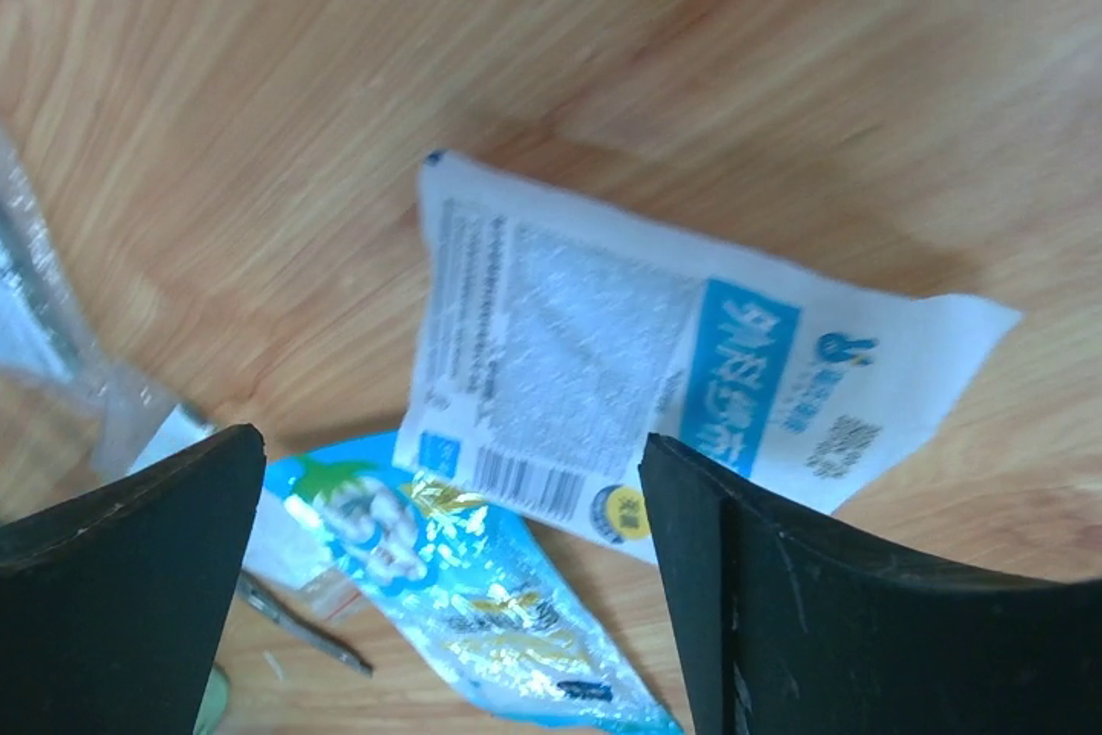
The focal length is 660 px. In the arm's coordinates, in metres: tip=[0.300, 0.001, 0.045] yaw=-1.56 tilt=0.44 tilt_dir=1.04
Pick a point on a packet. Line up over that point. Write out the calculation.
Packet: pixel (614, 329)
Going straight down, the gripper lands at: (470, 408)
Gap right in the image ≈ 0.030 m
Gap up in the image ≈ 0.028 m
Image right, in the arm's axes = (cos(yaw), sin(yaw)) = (cos(-1.56), sin(-1.56)) = (0.011, -1.000)
Image up, in the arm's axes = (-sin(yaw), cos(yaw)) = (1.000, 0.011)
Move = gap right × image right + gap up × image up = 0.030 × (0.011, -1.000) + 0.028 × (1.000, 0.011) = (0.028, -0.030) m
Goal = tip + move = (0.300, 0.001) + (0.028, -0.030) = (0.328, -0.029) m
Distance to move = √(0.028² + (-0.030)²) = 0.041 m
Lined up before moving (within 0.02 m)? 0.041 ≥ 0.02, so no
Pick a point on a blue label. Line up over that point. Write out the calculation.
Blue label: pixel (746, 322)
Going straight down, the gripper lands at: (470, 408)
Gap right in the image ≈ 0.054 m
Gap up in the image ≈ 0.037 m
Image right, in the arm's axes = (cos(yaw), sin(yaw)) = (cos(-1.56), sin(-1.56)) = (0.011, -1.000)
Image up, in the arm's axes = (-sin(yaw), cos(yaw)) = (1.000, 0.011)
Move = gap right × image right + gap up × image up = 0.054 × (0.011, -1.000) + 0.037 × (1.000, 0.011) = (0.038, -0.054) m
Goal = tip + move = (0.300, 0.001) + (0.038, -0.054) = (0.338, -0.053) m
Distance to move = √(0.038² + (-0.054)²) = 0.066 m
Lined up before moving (within 0.02 m)? 0.066 ≥ 0.02, so no
